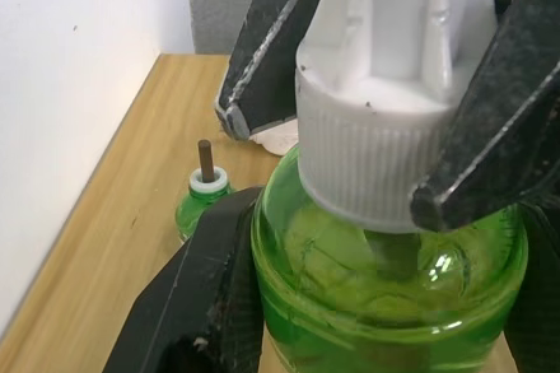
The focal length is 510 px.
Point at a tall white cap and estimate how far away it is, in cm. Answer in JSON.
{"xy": [393, 46], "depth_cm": 5.5}
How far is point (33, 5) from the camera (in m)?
0.34
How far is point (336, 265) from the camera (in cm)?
6.5
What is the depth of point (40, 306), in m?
0.29
